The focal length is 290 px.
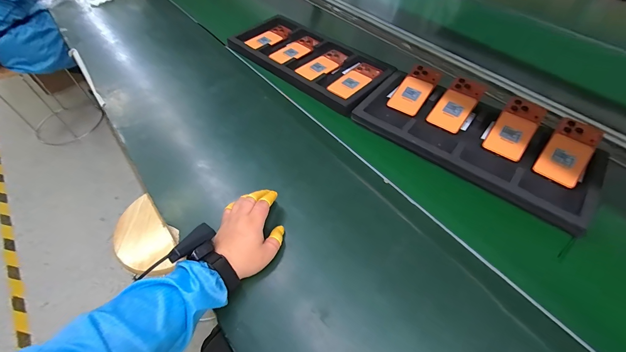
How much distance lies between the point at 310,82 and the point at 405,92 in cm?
24.5

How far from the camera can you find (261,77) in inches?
31.01

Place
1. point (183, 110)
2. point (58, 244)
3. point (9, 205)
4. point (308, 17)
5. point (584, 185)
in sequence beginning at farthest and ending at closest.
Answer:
point (308, 17) → point (9, 205) → point (58, 244) → point (183, 110) → point (584, 185)

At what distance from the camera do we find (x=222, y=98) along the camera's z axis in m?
0.761

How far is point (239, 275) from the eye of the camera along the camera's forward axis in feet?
1.484

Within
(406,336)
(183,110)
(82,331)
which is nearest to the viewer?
(82,331)

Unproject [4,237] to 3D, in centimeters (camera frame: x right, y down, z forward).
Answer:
(-144.9, 29.1, 134.5)

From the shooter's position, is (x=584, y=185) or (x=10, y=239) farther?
(x=10, y=239)

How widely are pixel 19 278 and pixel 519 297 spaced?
5.758 feet

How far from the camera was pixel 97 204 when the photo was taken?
1.429m

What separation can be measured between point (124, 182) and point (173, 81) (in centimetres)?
91.2

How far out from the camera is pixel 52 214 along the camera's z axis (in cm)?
138.5

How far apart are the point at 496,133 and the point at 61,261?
172.2 cm

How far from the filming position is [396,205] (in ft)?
1.986

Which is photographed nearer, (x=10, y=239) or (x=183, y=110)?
(x=183, y=110)

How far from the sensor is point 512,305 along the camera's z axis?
443 mm

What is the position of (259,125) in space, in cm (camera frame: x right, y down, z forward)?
(-13.3, -12.5, 70.8)

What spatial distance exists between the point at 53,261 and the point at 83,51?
37.08 inches

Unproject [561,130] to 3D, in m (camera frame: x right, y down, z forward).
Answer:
(0.530, -0.097, 0.611)

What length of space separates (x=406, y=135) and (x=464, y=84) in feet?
0.759

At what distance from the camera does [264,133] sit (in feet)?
2.289

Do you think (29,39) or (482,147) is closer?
(482,147)

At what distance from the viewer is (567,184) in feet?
1.846
